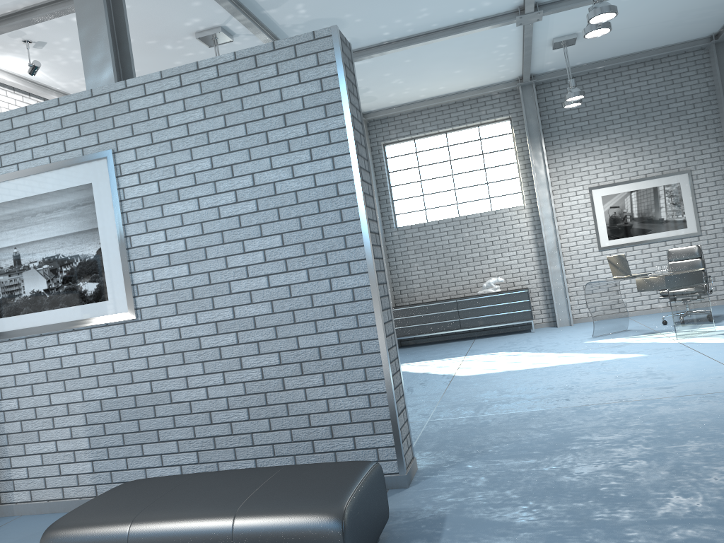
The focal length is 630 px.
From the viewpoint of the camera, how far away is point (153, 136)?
366cm

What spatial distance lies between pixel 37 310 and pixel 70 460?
941 millimetres

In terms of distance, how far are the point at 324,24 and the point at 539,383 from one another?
14.5 ft

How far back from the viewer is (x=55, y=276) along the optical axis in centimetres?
381

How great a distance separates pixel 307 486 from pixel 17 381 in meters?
2.43

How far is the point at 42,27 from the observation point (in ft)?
19.7

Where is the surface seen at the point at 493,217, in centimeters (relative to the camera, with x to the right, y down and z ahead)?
(216, -89, 1033)

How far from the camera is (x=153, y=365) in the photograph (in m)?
3.67

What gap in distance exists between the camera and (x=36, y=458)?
12.7 feet

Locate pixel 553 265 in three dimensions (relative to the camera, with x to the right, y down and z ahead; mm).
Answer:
(3032, -95, 9905)

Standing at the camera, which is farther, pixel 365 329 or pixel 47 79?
pixel 47 79

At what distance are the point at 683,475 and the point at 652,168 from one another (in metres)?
7.90

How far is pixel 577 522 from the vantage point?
256cm

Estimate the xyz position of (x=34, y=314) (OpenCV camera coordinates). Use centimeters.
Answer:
(-201, 27, 385)

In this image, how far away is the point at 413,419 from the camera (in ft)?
16.1

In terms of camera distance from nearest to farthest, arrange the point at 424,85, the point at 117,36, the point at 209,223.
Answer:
1. the point at 209,223
2. the point at 117,36
3. the point at 424,85

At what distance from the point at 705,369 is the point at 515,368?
6.35ft

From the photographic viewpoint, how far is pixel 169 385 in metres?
3.65

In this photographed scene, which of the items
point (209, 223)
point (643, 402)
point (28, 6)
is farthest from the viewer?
point (28, 6)

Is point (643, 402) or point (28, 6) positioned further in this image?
point (28, 6)

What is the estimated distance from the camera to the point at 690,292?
6973 millimetres

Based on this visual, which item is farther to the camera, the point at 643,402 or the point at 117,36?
the point at 643,402

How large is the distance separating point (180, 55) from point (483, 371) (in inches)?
192
